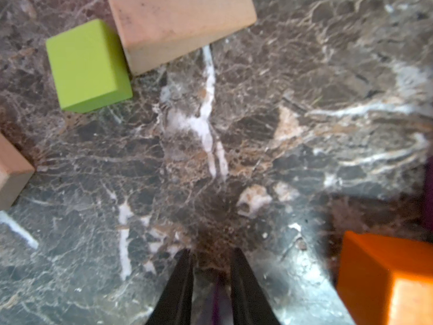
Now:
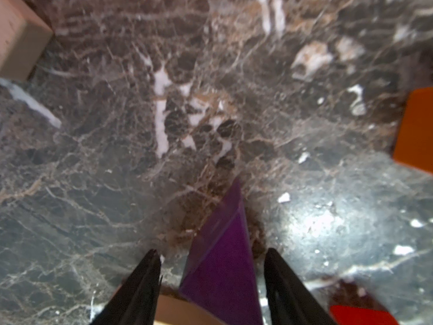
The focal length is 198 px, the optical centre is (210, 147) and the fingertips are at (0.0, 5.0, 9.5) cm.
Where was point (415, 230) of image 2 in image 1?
out of view
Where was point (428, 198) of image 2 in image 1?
out of view
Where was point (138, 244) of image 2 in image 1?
out of view
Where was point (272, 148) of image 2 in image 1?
[225, 276]
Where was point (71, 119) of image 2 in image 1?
[47, 241]
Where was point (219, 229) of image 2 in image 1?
out of view
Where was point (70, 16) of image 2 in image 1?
[49, 157]
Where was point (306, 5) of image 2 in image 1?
[245, 155]
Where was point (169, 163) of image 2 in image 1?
[132, 286]
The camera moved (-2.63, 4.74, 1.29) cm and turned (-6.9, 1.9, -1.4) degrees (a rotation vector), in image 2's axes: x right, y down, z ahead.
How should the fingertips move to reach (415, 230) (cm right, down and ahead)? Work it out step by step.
In image 1: out of view, so can't triangulate
Depth ~ 9.1 cm
Right of the camera ~ 9.5 cm
Down from the camera ~ 3.6 cm
From the fingertips = (right, down, depth) - fingertips = (9.5, 3.6, 9.1) - (0.0, 5.0, 9.5) = (9.5, -1.4, -0.4) cm
Between the fingers? no
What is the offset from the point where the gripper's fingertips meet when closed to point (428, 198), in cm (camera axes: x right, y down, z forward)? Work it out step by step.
In image 1: out of view, so can't triangulate
Depth ~ 8.8 cm
Right of the camera ~ 9.7 cm
Down from the camera ~ 2.1 cm
From the fingertips = (right, down, depth) - fingertips = (9.7, 2.1, 8.8) - (0.0, 5.0, 9.5) = (9.7, -2.9, -0.7) cm
Between the fingers? no
